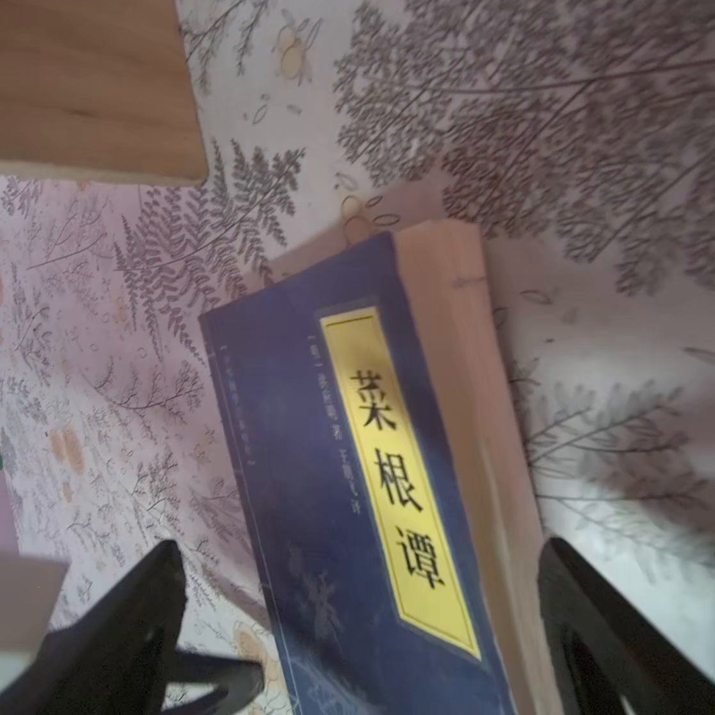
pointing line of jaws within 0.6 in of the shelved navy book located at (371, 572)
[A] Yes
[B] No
B
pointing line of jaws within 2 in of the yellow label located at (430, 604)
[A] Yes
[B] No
A
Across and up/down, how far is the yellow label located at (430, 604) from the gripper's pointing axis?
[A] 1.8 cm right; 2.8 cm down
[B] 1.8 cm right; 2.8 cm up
A
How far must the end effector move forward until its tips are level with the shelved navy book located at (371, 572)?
2.2 cm.
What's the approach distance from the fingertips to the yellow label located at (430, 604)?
1.0 cm.
